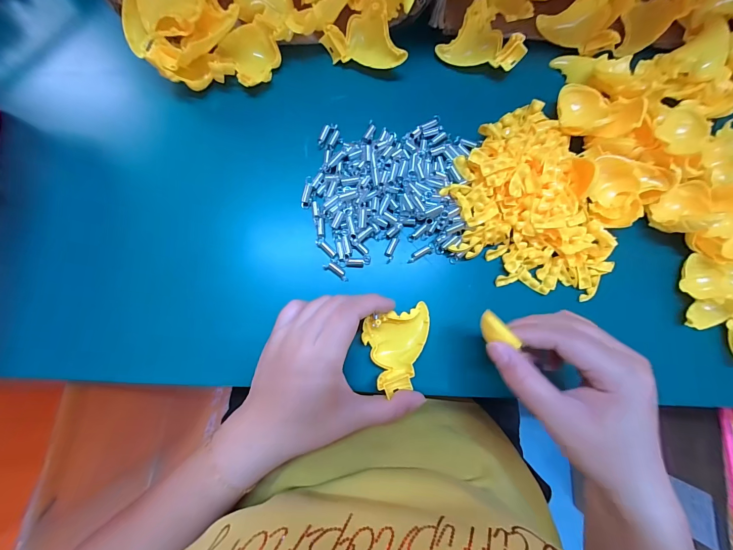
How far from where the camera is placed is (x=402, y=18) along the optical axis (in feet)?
1.012

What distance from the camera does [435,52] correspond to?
323 mm

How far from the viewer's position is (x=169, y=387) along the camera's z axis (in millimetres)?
432

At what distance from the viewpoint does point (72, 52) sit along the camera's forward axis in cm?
36.4

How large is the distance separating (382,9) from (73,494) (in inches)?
22.12

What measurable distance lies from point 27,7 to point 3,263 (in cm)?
27.2

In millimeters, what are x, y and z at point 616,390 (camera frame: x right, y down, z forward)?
(149, 69, 195)

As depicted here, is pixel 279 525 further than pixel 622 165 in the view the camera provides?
No

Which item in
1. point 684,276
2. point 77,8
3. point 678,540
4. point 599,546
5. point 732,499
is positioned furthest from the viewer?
point 732,499

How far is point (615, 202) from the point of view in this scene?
0.997ft

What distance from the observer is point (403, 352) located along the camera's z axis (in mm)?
281

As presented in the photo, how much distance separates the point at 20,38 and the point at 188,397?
0.442m

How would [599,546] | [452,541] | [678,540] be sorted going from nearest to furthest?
1. [452,541]
2. [678,540]
3. [599,546]

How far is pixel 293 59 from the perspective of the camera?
1.038ft

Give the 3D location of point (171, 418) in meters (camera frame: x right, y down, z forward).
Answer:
(-0.260, 0.191, 0.437)

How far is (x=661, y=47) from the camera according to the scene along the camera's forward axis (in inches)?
13.39

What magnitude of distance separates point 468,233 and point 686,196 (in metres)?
0.205

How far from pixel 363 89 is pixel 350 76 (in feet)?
0.055

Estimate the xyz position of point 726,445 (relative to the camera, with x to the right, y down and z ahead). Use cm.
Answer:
(63.2, 30.0, 57.6)

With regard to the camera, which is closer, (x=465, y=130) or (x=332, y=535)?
(x=332, y=535)

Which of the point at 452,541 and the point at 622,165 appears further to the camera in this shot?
the point at 622,165

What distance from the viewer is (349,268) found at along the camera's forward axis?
0.299m

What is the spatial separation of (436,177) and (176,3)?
260mm
